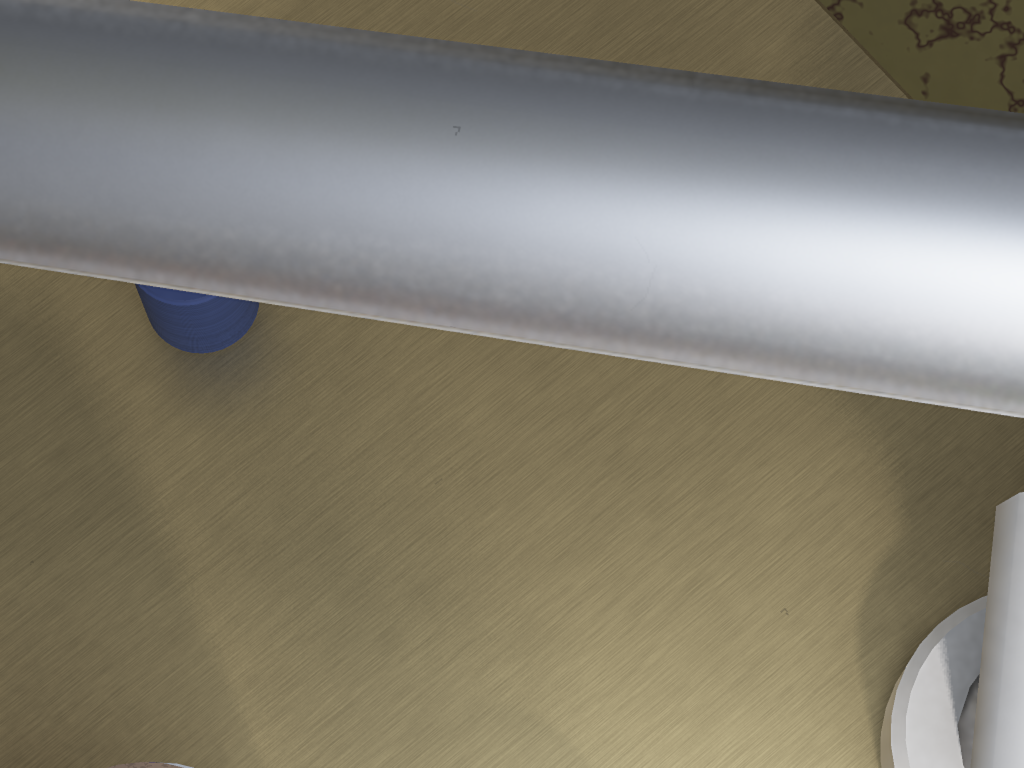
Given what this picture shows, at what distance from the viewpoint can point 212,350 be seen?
926 millimetres

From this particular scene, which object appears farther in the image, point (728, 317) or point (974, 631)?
point (974, 631)

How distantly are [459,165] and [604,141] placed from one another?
2.7 cm

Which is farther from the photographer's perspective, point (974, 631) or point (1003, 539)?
point (974, 631)

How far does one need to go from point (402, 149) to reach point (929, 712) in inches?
15.41

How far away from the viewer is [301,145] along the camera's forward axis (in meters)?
0.527

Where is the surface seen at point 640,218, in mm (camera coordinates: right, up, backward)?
(23, 30, -512)

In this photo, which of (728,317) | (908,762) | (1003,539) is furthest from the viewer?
(908,762)

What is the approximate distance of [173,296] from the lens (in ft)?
2.892

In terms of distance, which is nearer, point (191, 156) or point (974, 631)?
point (191, 156)

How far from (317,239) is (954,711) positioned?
1.276 ft

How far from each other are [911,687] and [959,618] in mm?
27

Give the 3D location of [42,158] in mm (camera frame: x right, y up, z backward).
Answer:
(-90, 43, -540)

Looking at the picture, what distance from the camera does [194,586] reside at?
90.5cm

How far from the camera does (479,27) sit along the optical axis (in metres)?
0.964

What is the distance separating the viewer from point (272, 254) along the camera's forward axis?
535 millimetres

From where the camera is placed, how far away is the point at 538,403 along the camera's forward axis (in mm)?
923

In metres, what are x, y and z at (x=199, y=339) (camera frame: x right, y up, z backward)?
(-0.102, 0.014, -0.914)

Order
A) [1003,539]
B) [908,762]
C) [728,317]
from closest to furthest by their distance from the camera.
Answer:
[728,317]
[1003,539]
[908,762]

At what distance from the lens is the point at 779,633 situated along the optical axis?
89.9cm

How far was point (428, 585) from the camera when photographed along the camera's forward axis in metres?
0.904

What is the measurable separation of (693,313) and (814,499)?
405 millimetres

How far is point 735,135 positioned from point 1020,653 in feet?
0.876
